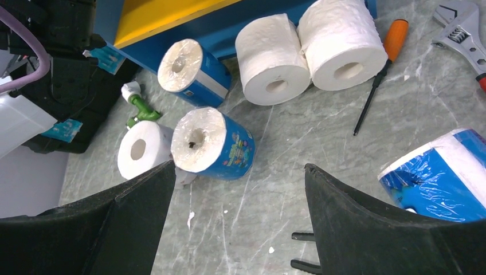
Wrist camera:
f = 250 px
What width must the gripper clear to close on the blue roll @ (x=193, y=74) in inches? 3.9
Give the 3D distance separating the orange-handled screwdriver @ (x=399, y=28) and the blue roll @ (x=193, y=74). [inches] 13.1
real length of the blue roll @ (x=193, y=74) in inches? 5.6
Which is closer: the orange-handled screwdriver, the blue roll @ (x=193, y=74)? orange-handled screwdriver
